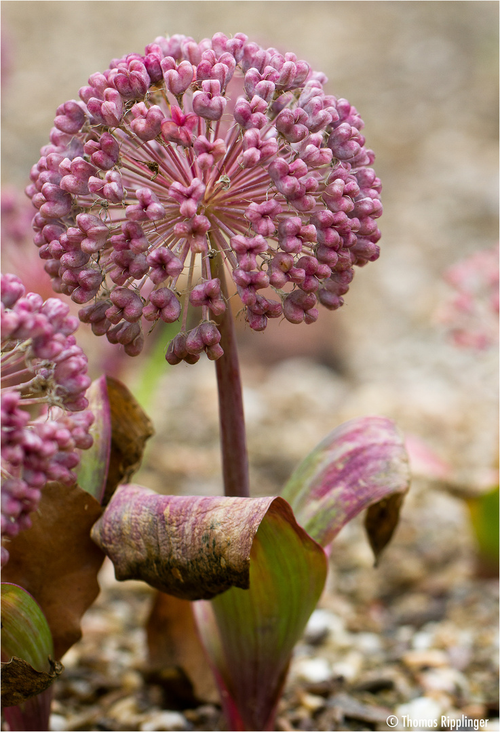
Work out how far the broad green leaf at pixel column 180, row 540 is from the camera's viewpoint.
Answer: 0.249m
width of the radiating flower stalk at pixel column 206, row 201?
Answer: 0.083m
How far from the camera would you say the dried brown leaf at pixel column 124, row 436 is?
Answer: 0.292m
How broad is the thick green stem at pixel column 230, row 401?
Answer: 0.006m
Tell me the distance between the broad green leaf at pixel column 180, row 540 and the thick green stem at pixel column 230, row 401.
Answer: 0.042m
